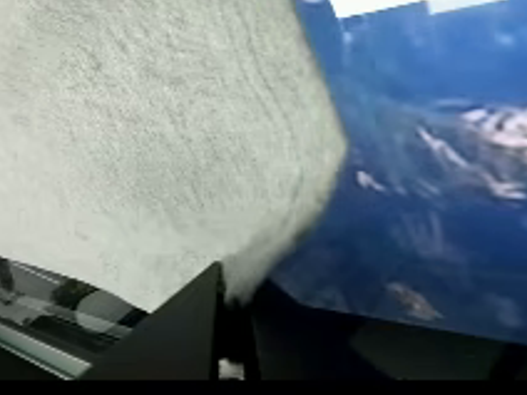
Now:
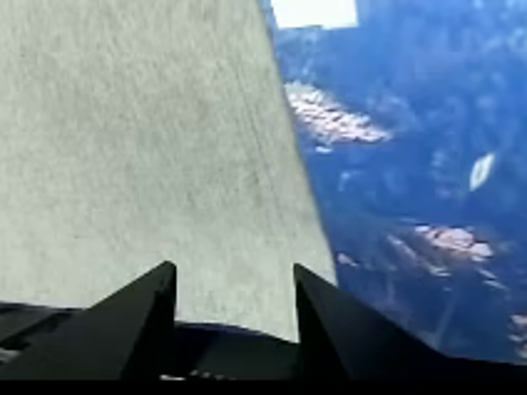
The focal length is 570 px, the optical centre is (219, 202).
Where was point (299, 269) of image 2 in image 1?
on the gripper
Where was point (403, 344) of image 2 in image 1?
on the gripper
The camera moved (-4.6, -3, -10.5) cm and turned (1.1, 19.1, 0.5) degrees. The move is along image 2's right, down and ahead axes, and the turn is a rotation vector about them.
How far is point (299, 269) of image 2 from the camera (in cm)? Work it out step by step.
In image 1: it moves with the camera, so can't triangulate
Estimated depth ≈ 19.0 cm
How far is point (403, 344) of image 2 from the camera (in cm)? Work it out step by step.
In image 1: it moves with the camera, so can't triangulate
Estimated depth ≈ 13.3 cm
